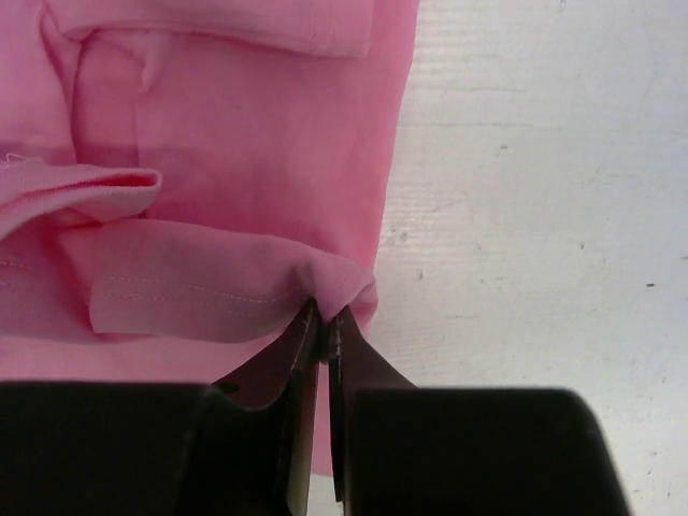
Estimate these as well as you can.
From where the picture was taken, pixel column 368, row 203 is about 0.179 meters away.
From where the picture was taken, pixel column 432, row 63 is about 0.164 meters away.
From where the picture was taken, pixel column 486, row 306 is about 0.216 meters away.
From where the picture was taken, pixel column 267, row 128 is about 0.161 meters away.
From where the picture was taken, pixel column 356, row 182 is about 0.174 meters away.
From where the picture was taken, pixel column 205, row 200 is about 0.169 meters away.
